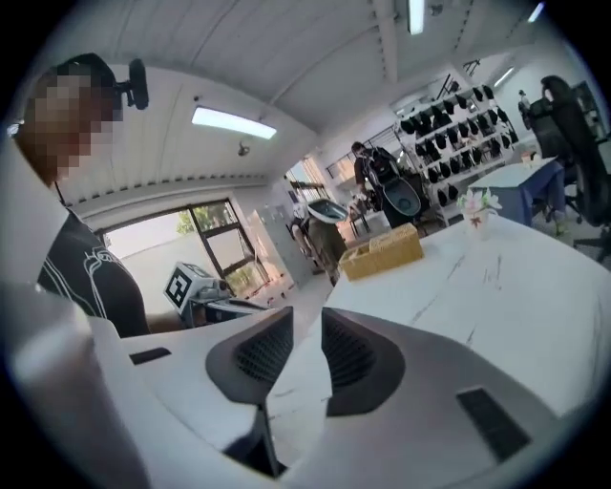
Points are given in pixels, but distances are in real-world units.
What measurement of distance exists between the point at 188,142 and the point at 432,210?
422.2cm

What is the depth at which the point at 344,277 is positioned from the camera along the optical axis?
636 millimetres

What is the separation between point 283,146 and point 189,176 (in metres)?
2.016

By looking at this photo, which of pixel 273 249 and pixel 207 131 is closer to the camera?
pixel 207 131

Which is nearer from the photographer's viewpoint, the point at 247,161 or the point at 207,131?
the point at 207,131

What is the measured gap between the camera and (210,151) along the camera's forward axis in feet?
6.339

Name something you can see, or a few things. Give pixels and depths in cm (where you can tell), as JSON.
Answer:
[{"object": "wicker basket", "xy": [382, 253], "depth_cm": 48.5}, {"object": "white marbled counter", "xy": [495, 287]}, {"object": "small flower vase", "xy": [478, 205]}]

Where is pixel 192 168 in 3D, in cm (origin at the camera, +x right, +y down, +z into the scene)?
(-205.2, -126.7, 201.1)

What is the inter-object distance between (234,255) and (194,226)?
102.6 cm

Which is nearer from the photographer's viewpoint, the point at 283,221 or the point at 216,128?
the point at 216,128

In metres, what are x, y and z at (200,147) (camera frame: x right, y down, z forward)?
(-1.677, -1.448, 1.732)

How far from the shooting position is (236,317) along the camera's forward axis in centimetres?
18.8

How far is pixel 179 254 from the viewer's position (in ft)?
7.039

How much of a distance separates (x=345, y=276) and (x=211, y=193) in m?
3.168

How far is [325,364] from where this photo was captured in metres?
0.255

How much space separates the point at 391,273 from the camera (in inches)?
17.87

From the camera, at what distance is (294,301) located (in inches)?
102.39

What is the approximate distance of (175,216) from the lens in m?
2.227
